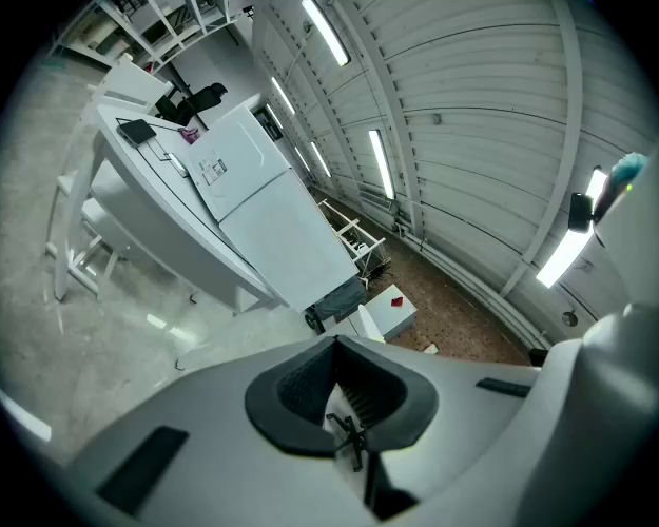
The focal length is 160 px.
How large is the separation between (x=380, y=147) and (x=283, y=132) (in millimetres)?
3112

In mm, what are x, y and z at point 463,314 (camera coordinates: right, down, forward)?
(2064, 802, 1974)

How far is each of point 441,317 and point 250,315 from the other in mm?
2608

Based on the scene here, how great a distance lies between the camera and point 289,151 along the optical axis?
371.4 centimetres

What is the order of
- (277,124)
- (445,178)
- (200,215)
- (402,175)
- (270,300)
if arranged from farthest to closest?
(277,124), (402,175), (445,178), (270,300), (200,215)

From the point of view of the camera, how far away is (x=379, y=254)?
2.933 metres

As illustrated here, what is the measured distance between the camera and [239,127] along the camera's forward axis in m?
0.307

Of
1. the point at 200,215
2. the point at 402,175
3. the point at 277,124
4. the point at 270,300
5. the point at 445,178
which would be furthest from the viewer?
the point at 277,124

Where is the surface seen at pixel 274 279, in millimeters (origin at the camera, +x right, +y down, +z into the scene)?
(-151, 45, 427)

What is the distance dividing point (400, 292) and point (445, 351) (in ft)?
3.705

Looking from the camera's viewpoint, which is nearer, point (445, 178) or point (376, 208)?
point (445, 178)

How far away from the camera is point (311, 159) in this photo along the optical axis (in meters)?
3.985

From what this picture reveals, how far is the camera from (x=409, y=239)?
2934mm

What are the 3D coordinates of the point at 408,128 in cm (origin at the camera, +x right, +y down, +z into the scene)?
(106.3, -183.0, 161.9)

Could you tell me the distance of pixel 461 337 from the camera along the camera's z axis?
181.6cm

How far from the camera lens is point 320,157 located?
3872 mm

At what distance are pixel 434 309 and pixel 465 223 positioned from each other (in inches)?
54.42

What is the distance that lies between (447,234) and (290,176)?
284.6 centimetres

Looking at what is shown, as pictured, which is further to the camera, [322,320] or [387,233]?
[387,233]

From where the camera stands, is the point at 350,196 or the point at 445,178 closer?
the point at 445,178

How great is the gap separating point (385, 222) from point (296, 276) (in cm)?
352.3

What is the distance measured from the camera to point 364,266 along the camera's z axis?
9.471 ft

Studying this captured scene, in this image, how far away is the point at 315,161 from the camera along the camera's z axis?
4.041 meters
